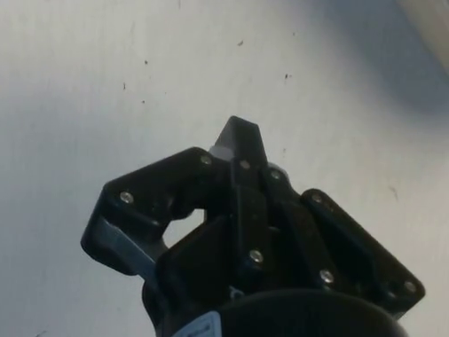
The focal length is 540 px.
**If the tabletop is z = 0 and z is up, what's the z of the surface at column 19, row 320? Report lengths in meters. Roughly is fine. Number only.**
0.00

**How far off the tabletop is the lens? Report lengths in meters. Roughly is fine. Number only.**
0.42

